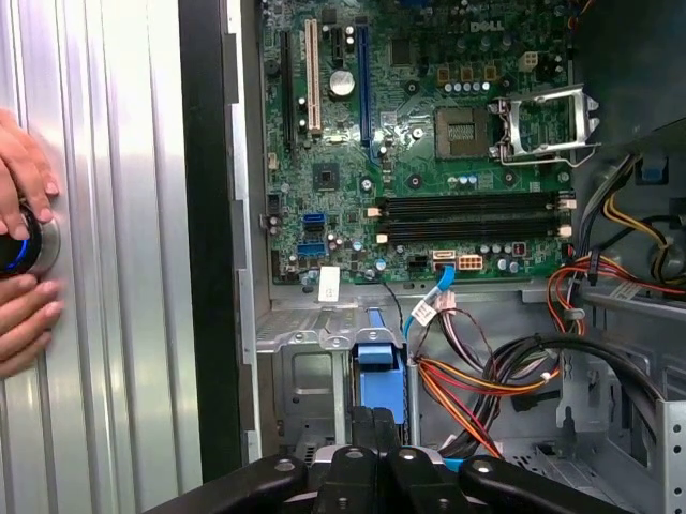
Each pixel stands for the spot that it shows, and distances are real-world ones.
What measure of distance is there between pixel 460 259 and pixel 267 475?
266 mm

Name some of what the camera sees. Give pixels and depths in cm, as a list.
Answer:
- drive cage [312, 375]: 36.5 cm
- disk [377, 354]: 20.1 cm

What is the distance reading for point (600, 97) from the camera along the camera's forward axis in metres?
0.31

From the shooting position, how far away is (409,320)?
29.8 centimetres

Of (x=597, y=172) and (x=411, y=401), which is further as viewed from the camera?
(x=597, y=172)

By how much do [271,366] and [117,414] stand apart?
14.9 centimetres

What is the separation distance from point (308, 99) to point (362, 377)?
23.0 cm

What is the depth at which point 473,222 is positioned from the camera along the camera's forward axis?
337mm

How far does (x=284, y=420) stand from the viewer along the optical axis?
36.6cm

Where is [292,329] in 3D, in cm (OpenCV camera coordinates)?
(-2.9, 3.8, 23.9)

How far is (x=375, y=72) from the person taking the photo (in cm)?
34.2

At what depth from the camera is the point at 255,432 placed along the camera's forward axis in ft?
0.66

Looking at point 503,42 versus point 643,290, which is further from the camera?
point 503,42

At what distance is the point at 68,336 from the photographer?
376mm

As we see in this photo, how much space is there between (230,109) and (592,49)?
282 mm

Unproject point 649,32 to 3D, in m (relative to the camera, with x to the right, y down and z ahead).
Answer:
(0.187, -0.140, 0.256)

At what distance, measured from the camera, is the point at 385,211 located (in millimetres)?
338

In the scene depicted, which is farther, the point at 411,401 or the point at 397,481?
the point at 411,401
